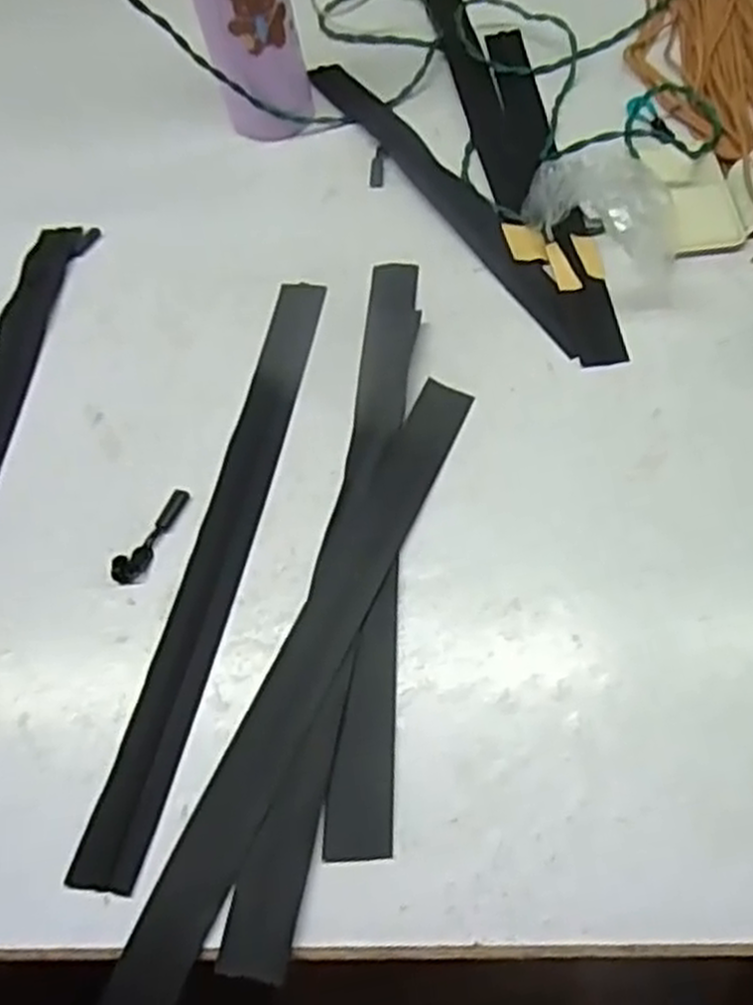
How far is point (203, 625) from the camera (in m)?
0.43
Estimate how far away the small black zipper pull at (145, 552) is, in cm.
42.9
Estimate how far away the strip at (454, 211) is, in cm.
56.5
